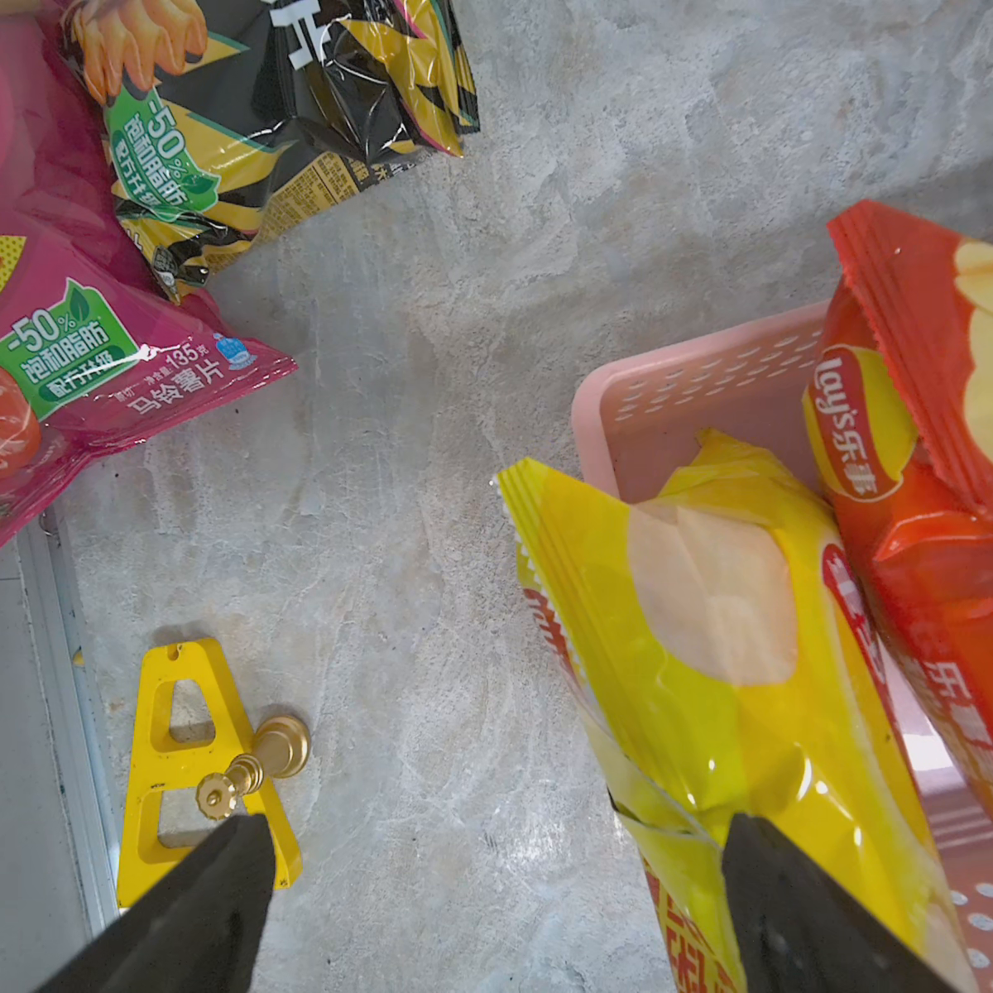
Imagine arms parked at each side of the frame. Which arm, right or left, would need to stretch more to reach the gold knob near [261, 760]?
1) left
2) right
2
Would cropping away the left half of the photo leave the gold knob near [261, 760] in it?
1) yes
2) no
2
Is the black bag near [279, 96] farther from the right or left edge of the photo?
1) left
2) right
2
